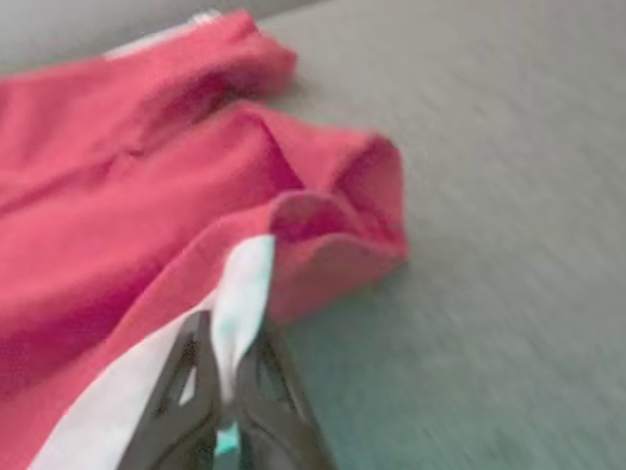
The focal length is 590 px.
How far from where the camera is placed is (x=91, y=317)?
14.4 cm

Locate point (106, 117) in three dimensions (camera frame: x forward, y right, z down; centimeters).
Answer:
(23.0, -8.2, -4.7)

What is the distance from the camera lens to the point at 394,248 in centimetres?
16.8

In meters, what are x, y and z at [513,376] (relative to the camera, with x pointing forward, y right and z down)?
(0.149, 0.048, 0.034)

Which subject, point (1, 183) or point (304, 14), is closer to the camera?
point (1, 183)

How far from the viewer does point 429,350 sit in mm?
155

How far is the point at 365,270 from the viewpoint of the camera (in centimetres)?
16.4

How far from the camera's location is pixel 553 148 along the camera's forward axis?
211mm

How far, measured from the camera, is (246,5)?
508 millimetres

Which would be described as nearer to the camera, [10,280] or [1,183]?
[10,280]

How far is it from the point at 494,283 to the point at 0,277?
5.36 inches

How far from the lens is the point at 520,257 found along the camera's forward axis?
0.176m

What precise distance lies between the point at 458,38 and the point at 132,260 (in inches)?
7.76

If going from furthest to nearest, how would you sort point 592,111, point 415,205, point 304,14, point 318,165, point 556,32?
point 304,14, point 556,32, point 592,111, point 415,205, point 318,165

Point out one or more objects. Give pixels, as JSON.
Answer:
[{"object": "white band", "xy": [246, 294]}]

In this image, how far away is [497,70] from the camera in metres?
0.253

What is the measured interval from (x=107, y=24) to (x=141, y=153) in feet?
1.114
